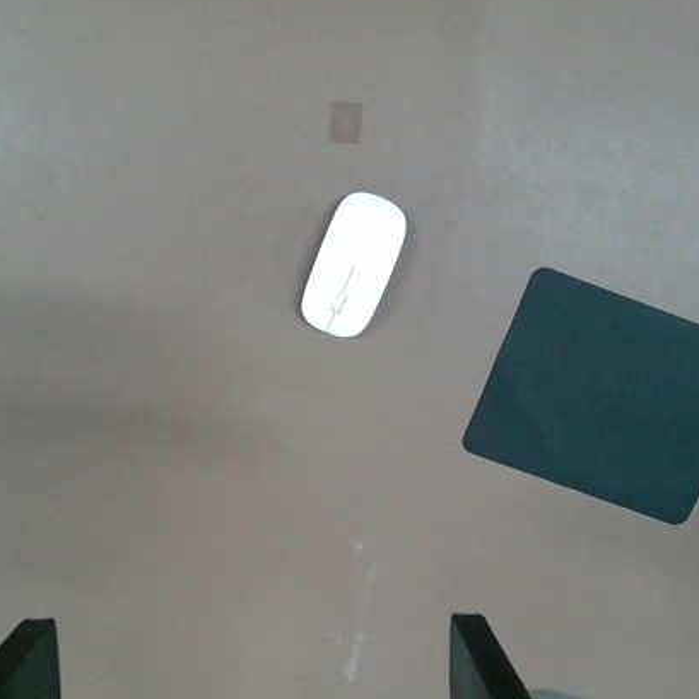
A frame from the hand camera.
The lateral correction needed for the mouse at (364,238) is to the right.
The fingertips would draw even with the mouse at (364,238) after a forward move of 14 in.
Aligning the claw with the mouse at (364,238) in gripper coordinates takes 2 in to the right and 5 in up.
